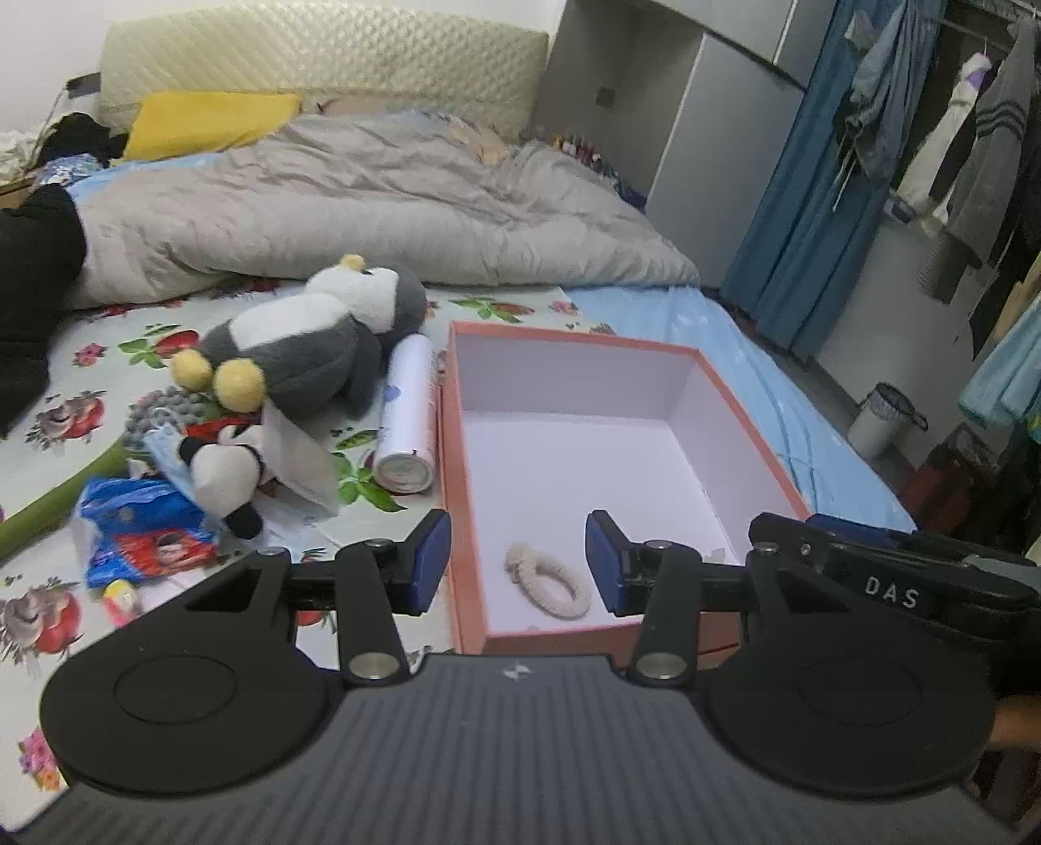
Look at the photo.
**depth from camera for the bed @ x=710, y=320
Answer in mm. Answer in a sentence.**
The z-distance from the camera to the bed @ x=710, y=320 is 937 millimeters.

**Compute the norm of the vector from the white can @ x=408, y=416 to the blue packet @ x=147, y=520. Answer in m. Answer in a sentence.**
A straight line from the white can @ x=408, y=416 to the blue packet @ x=147, y=520 would be 0.276 meters long.

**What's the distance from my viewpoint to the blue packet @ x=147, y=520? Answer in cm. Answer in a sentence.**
Seen from the camera, the blue packet @ x=147, y=520 lies at a depth of 32.4 centimeters.

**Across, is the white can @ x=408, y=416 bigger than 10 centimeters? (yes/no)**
no

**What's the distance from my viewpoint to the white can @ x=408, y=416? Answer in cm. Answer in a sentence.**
Along the camera's viewing axis, the white can @ x=408, y=416 is 47.0 centimeters out.

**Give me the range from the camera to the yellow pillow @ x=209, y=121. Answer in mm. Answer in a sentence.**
From where the picture was taken, the yellow pillow @ x=209, y=121 is about 1192 millimeters away.

